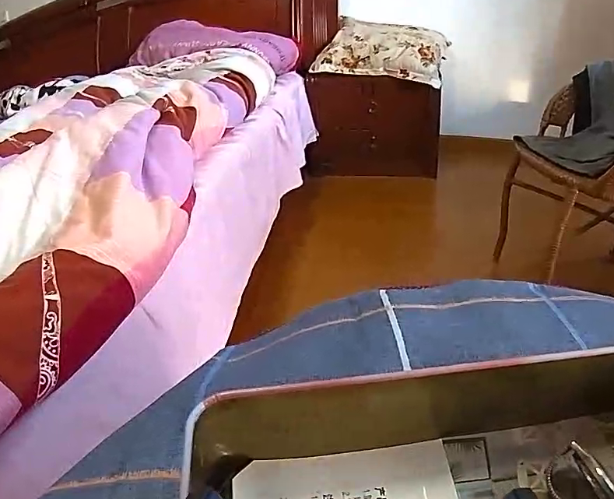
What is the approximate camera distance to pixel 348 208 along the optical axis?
70.72 inches

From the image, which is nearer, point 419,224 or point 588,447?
point 588,447

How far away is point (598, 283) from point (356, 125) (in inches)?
44.26

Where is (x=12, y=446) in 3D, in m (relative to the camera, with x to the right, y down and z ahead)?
(-0.278, 0.158, 0.354)

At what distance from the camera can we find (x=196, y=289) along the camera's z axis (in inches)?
31.50

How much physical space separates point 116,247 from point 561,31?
2247 mm

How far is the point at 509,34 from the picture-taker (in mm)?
1978

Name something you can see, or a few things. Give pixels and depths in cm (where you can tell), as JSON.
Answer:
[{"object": "watch", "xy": [597, 487], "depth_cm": 12.1}, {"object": "nightstand", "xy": [379, 121], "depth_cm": 190.9}, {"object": "patchwork quilt", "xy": [5, 269]}, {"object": "pink-sided tin box", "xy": [433, 398], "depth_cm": 14.8}]

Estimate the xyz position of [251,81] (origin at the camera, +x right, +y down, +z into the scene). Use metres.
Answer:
(-0.168, -0.503, 1.355)

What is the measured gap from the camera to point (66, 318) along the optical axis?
43.2 centimetres

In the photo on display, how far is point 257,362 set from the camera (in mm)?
218

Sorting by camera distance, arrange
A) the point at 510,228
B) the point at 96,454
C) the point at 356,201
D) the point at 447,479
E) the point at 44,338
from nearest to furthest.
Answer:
the point at 447,479 → the point at 96,454 → the point at 44,338 → the point at 510,228 → the point at 356,201

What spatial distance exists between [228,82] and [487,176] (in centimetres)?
123.8

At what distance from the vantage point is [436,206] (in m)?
1.76

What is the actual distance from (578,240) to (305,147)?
1060mm

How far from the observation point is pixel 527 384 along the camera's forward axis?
0.15 metres

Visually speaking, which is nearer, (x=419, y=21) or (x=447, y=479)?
(x=447, y=479)

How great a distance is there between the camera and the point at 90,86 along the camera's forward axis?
142.9cm
